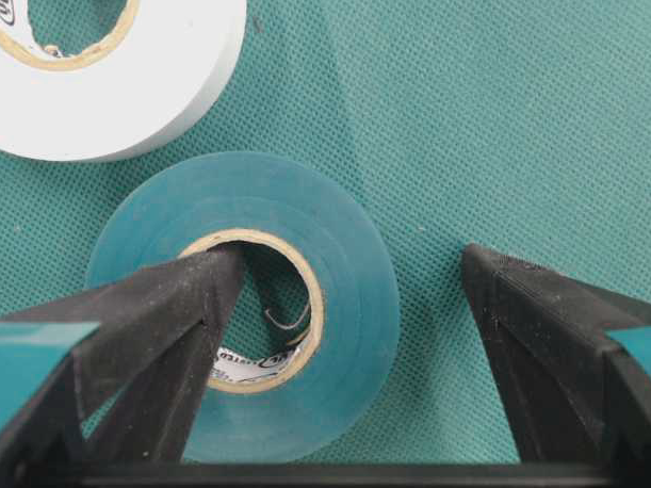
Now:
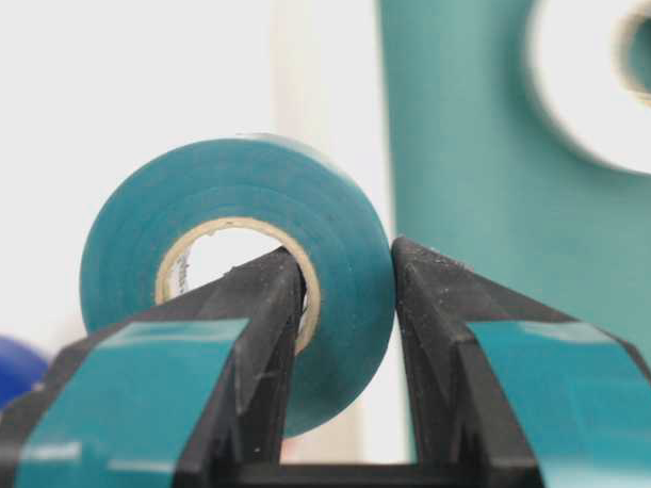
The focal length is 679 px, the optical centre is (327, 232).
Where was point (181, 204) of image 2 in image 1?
moved
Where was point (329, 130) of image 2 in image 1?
out of view
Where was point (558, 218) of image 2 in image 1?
[19, 236]
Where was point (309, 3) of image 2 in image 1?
out of view
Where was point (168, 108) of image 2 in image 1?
out of view
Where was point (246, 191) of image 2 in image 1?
moved
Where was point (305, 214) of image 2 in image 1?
moved
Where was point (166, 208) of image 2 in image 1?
moved
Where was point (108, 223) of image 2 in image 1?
moved
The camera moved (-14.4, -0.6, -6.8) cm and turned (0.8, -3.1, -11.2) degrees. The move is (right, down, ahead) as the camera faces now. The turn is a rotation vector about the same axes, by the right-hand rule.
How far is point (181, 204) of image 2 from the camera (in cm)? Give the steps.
Match in image 1: it moved, so can't triangulate
Depth ≈ 14.3 cm
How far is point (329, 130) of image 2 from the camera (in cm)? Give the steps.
Match in image 1: out of view, so can't triangulate
Depth ≈ 20.9 cm
